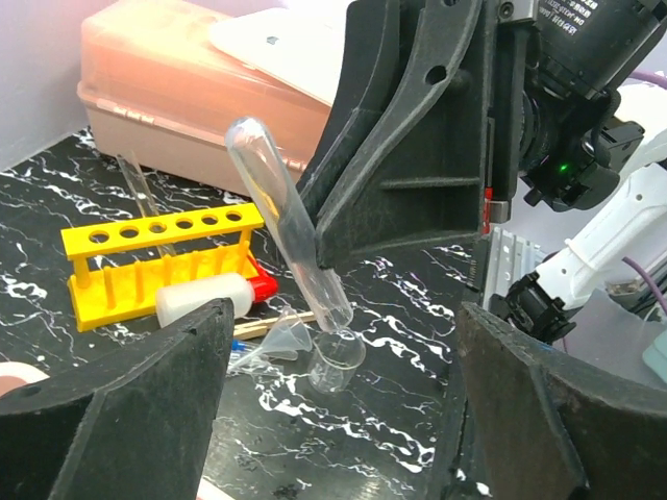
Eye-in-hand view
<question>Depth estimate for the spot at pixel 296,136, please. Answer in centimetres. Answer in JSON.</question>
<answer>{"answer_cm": 66.0}</answer>
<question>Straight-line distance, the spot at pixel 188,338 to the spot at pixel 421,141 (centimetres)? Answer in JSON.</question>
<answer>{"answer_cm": 11.0}</answer>
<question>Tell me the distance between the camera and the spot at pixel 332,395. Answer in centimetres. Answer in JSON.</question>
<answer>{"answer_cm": 55.2}</answer>
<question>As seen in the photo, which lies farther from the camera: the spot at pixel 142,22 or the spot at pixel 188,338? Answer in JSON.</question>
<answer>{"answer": "spot at pixel 142,22"}</answer>
